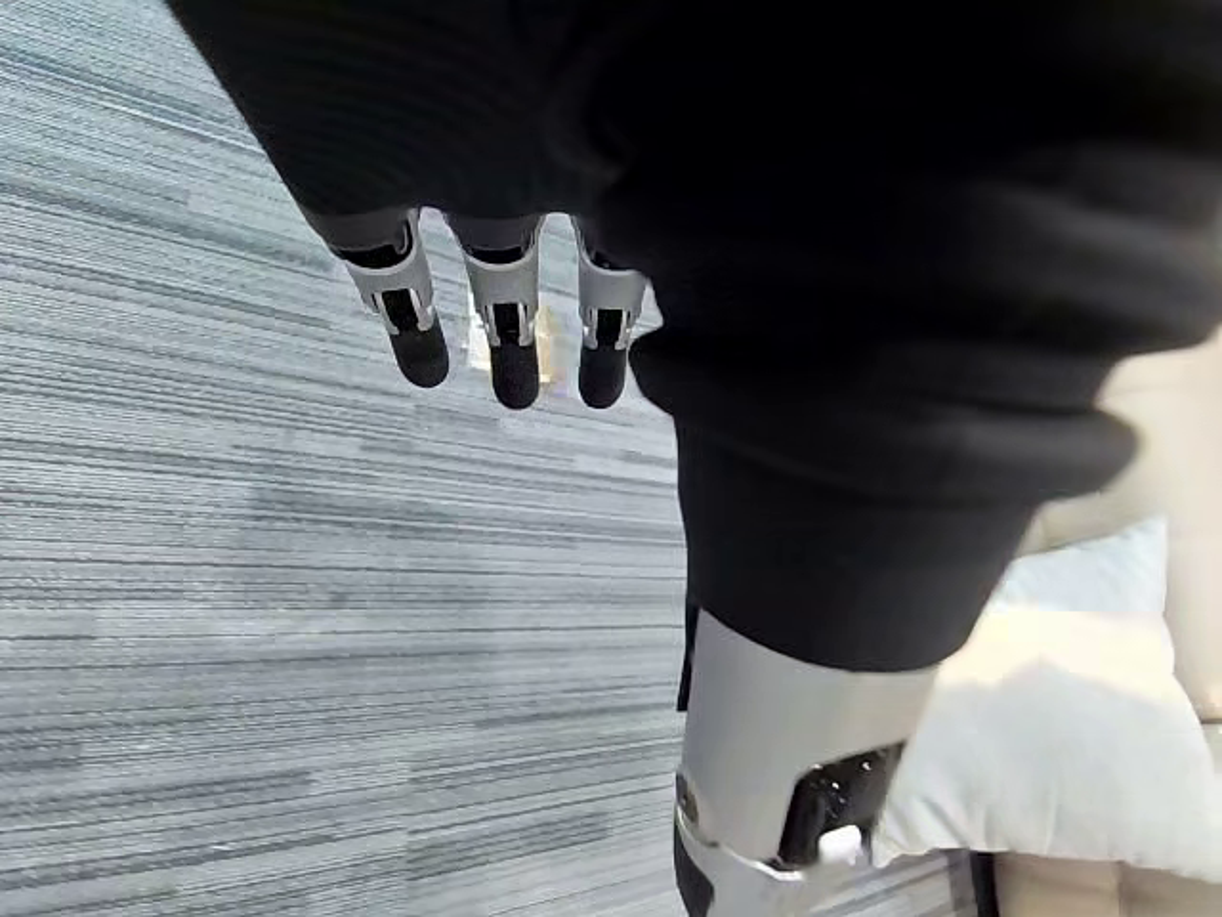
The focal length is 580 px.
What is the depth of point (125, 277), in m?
0.48
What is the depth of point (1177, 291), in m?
0.05
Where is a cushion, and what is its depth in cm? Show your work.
Position in the image: (1058, 744)
Opposite edges: (1047, 855), (1061, 551)
Span in pixels = √((1061 - 1047)² + (855 - 551)²) = 304 px
Real span ≈ 37.7 cm
Distance from the camera = focal length · real span / span in pixels = 580 · 37.7 / 304 = 71.9 cm
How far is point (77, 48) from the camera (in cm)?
49.2
